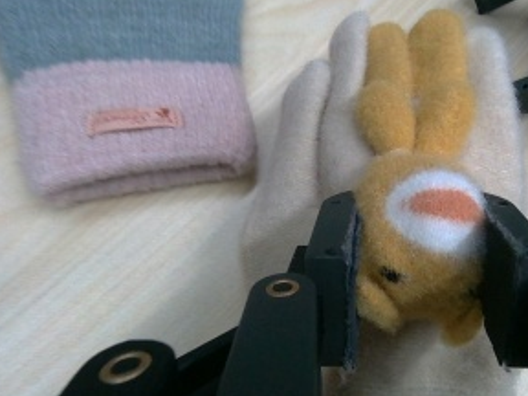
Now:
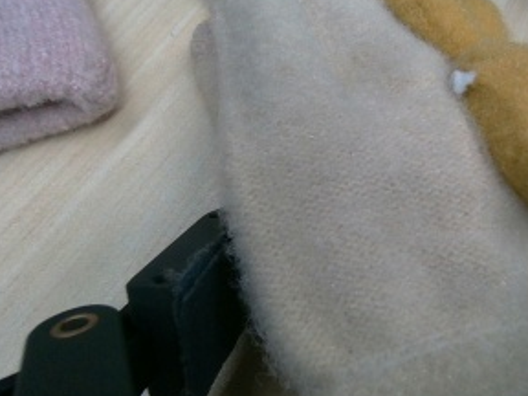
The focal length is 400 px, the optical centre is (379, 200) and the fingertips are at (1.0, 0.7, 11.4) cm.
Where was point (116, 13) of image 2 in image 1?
[258, 102]
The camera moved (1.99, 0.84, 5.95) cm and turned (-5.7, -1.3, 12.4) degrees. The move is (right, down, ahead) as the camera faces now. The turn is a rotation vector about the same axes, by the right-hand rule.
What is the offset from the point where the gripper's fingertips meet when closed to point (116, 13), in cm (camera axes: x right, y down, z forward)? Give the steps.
Match in image 1: (258, 102)
Lens distortion: small
With the camera's turn undone = (258, 102) rotated by (5.7, 1.3, -12.4) degrees = (242, 88)
Parallax in x = 242 - 116 = 126 px
Pixels from centre = 242 - 379 = -137 px
Depth = (focal length · move right - pixels from centre · move ahead) / parallax = (400 · 1.99 - (-137) · 5.95) / 126 = (796 - (-815.15)) / 126 = 1611.15 / 126 = 12.8 cm
Right of the camera = (x - centre x) · depth / focal length = (116 - 379) · 12.8 / 400 = -8.4 cm
Down from the camera = (y - centre y) · depth / focal length = (13 - 200) · 12.8 / 400 = -6.0 cm
From the fingertips = (right, down, depth) - fingertips = (-8.4, -6.0, 12.8) - (1.0, 0.7, 11.4) = (-9.4, -6.7, 1.4) cm
If I closed now, would that point be between the fingertips? no
